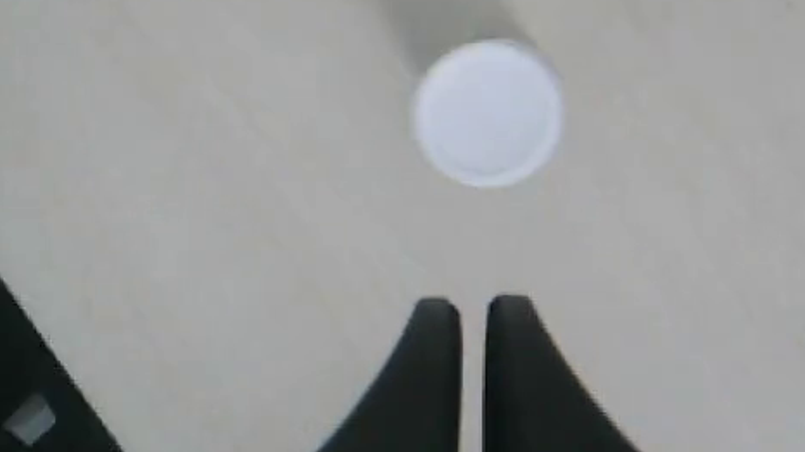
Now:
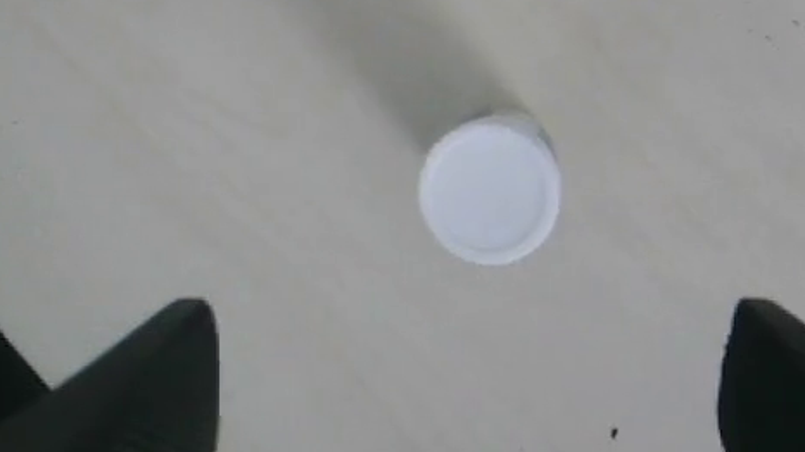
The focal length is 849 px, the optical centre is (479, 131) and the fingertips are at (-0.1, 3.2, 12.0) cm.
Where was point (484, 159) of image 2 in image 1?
[494, 80]
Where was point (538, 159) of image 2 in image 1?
[548, 88]
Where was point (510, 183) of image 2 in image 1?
[515, 108]
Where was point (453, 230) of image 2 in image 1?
[442, 144]
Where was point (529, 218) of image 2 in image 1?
[524, 146]
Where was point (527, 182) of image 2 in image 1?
[533, 109]
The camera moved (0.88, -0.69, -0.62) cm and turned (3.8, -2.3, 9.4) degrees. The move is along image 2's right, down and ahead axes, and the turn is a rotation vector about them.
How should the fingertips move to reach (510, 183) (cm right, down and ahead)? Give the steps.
Match in image 1: (515, 108)
Lens distortion: small
With the camera's turn undone = (515, 108) rotated by (-3.8, 2.3, -9.4) degrees = (549, 156)
Parallax in x = 549 - 510 = 39 px
Pixels from centre = 549 - 479 = 70 px
Depth = (focal length * move right - pixels from centre * move ahead) / parallax = (849 * 0.88 - 70 * (-0.62)) / 39 = (747.12 - (-43.4)) / 39 = 790.52 / 39 = 20.3 cm
Right of the camera = (x - centre x) * depth / focal length = (510 - 479) * 20.3 / 849 = 0.7 cm
Down from the camera = (y - centre y) * depth / focal length = (183 - 131) * 20.3 / 849 = 1.2 cm
Offset = (right, down, depth) - fingertips = (0.7, 1.2, 20.3) - (-0.1, 3.2, 12.0) = (0.8, -2.0, 8.3) cm
Would closing now pinch that exact spot? no
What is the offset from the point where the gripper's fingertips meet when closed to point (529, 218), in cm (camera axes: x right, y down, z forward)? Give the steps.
Match in image 1: (524, 146)
Lens distortion: small
With the camera's turn undone = (524, 146) rotated by (-3.8, 2.3, -9.4) degrees = (565, 192)
Parallax in x = 565 - 529 = 36 px
Pixels from centre = 565 - 479 = 86 px
Depth = (focal length * move right - pixels from centre * move ahead) / parallax = (849 * 0.88 - 86 * (-0.62)) / 36 = (747.12 - (-53.32)) / 36 = 800.44 / 36 = 22.2 cm
Right of the camera = (x - centre x) * depth / focal length = (529 - 479) * 22.2 / 849 = 1.3 cm
Down from the camera = (y - centre y) * depth / focal length = (218 - 131) * 22.2 / 849 = 2.3 cm
Offset = (right, down, depth) - fingertips = (1.3, 2.3, 22.2) - (-0.1, 3.2, 12.0) = (1.4, -0.9, 10.2) cm
Would closing now pinch that exact spot? no
